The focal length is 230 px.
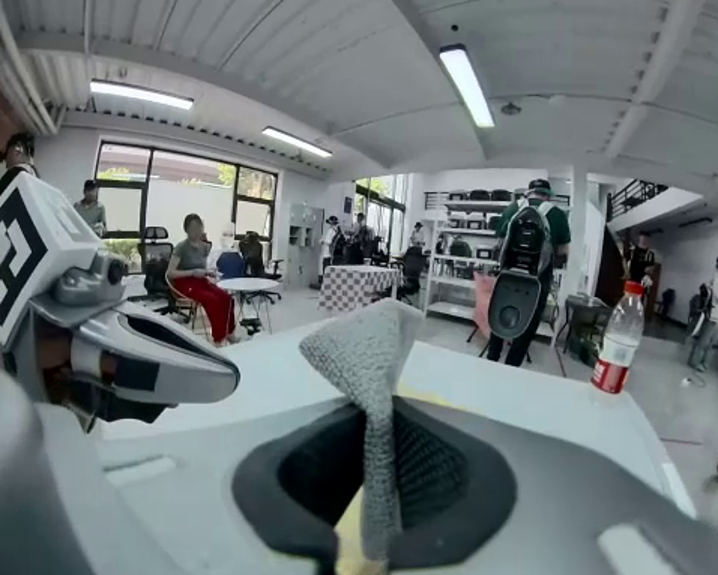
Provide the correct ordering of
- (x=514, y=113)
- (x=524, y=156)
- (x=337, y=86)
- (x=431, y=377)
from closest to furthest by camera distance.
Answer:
(x=431, y=377) → (x=514, y=113) → (x=337, y=86) → (x=524, y=156)

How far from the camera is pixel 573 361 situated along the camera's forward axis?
6.319 ft

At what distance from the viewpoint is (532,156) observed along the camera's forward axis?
2.721 metres

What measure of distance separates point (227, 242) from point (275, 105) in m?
2.397

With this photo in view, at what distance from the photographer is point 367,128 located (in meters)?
3.055

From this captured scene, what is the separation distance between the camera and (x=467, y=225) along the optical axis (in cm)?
322.9

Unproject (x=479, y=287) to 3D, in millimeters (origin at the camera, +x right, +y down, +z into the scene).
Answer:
(1400, 4, 2401)

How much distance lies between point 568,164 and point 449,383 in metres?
4.227

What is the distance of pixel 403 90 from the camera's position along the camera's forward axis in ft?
6.810

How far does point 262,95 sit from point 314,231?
3184 millimetres

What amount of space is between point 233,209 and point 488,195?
4672 mm

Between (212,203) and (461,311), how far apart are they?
4.934 metres

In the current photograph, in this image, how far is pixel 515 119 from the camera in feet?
6.905

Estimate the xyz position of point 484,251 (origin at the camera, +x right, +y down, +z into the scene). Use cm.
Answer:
(189.2, -54.6, 308.6)

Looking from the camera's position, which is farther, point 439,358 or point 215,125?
point 215,125

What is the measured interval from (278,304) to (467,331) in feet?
10.149

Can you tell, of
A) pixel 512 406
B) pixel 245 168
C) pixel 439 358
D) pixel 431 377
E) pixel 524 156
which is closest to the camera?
pixel 512 406

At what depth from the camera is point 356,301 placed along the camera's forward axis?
2567 millimetres

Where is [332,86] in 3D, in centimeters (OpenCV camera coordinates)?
(-36.3, -236.6, 213.6)

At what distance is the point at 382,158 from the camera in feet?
13.177

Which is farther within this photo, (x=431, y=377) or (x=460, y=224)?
(x=460, y=224)

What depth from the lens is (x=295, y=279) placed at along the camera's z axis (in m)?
4.996

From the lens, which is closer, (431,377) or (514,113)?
(431,377)
